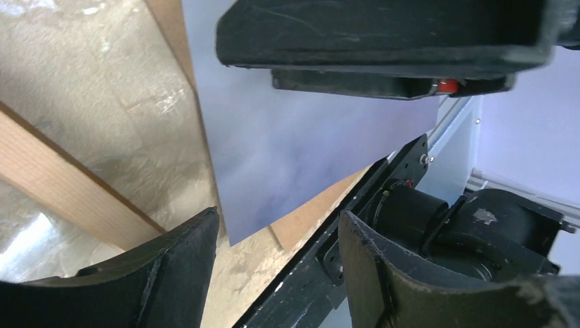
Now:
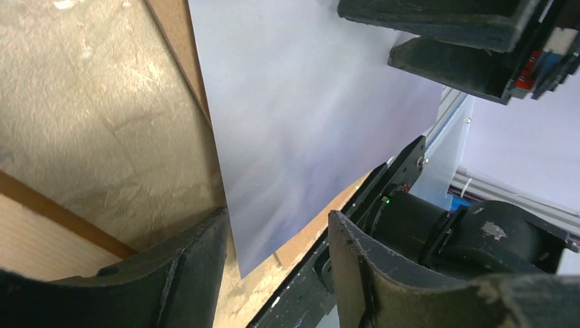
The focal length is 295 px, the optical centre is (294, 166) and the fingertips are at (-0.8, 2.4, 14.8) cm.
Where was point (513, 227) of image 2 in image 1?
[505, 212]
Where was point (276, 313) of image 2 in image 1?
[280, 298]
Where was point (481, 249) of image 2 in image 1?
[470, 234]
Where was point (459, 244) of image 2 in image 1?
[453, 231]
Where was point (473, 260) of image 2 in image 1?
[465, 245]
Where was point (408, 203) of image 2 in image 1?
[409, 196]
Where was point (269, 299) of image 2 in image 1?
[272, 283]
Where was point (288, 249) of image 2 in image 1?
[289, 232]
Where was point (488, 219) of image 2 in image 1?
[480, 206]
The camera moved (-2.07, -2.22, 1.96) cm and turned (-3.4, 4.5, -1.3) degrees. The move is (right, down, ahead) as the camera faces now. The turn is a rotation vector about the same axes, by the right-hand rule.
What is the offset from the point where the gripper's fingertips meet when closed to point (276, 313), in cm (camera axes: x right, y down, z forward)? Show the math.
Same point in image 1: (280, 298)
Lens distortion: small
Corrected for the turn = (280, 298) rotated by (3.4, -4.5, 1.3) degrees = (255, 278)
Disparity in y = 278 − 313 = -35 px
Pixels from centre = 278 − 166 = 112 px
Depth = (focal length × move down − pixels from centre × move ahead) / disparity = (295 × (-2.22) − 112 × 1.96) / (-35) = (-654.9 − 219.52) / (-35) = -874.42 / (-35) = 25.0 cm
Right of the camera = (x − centre x) × depth / focal length = (276 − 294) × 25.0 / 295 = -1.5 cm
Down from the camera = (y − centre y) × depth / focal length = (313 − 166) × 25.0 / 295 = 12.5 cm
From the fingertips = (right, down, depth) − fingertips = (-1.5, 12.5, 25.0) − (-0.8, 2.4, 14.8) = (-0.7, 10.1, 10.2) cm
Would closing now pinch that exact spot? no
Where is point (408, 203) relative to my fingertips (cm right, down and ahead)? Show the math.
Same point in image 1: (409, 196)
Lens distortion: small
Corrected for the turn = (409, 196) rotated by (3.4, -4.5, 1.3) degrees = (382, 180)
Disparity in x = 382 − 408 = -26 px
Pixels from centre = 382 − 294 = 88 px
Depth = (focal length × move right − pixels from centre × move ahead) / disparity = (295 × (-2.07) − 88 × 1.96) / (-26) = (-610.65 − 172.48) / (-26) = -783.13 / (-26) = 30.1 cm
Right of the camera = (x − centre x) × depth / focal length = (408 − 294) × 30.1 / 295 = 11.6 cm
Down from the camera = (y − centre y) × depth / focal length = (203 − 166) × 30.1 / 295 = 3.8 cm
From the fingertips = (right, down, depth) − fingertips = (11.6, 3.8, 30.1) − (-0.8, 2.4, 14.8) = (12.4, 1.4, 15.3) cm
Would closing now pinch that exact spot? no
